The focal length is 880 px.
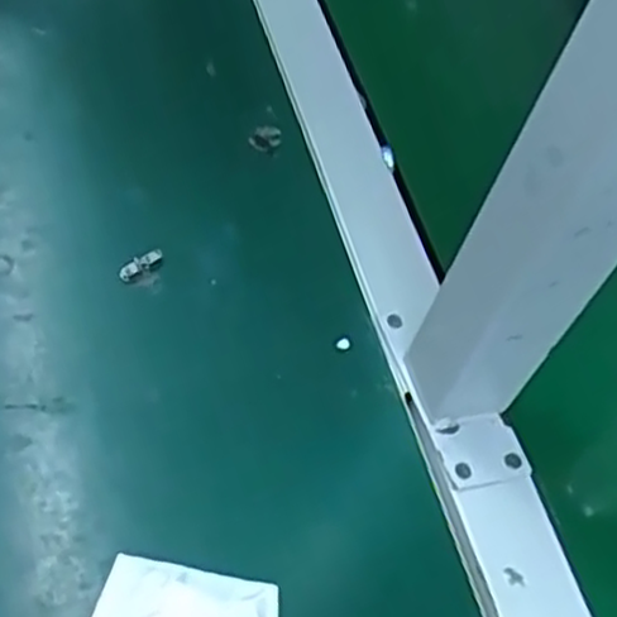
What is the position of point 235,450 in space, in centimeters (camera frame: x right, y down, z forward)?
(-3.5, 6.8, 41.4)

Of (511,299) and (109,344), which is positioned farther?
(109,344)

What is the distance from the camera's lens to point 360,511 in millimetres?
404

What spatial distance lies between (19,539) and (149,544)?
57 millimetres

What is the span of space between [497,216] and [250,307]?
149 millimetres

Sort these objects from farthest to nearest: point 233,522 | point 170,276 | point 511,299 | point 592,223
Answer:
point 170,276 > point 233,522 > point 511,299 > point 592,223

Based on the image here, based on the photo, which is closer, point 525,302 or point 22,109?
point 525,302

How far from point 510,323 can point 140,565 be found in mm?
180

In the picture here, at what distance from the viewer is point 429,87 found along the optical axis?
1200 mm

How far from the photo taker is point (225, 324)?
444 mm

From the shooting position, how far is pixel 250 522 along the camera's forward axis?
0.393 meters

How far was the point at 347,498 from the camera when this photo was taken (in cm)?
40.6

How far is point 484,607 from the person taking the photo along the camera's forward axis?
1.262 feet

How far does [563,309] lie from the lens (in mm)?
365

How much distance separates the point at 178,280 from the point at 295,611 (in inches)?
6.97

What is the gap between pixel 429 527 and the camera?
0.403 metres

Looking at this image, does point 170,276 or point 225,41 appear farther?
point 225,41

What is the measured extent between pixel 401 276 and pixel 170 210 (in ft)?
0.418

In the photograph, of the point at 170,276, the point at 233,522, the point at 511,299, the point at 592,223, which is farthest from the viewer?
the point at 170,276

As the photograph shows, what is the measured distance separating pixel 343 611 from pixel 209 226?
8.29 inches

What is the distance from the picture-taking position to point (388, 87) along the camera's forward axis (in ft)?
3.884

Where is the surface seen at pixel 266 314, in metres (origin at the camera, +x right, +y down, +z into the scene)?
(-0.023, 0.003, 0.451)

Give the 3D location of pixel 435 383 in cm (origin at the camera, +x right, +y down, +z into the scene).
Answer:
(5.6, 3.5, 41.2)
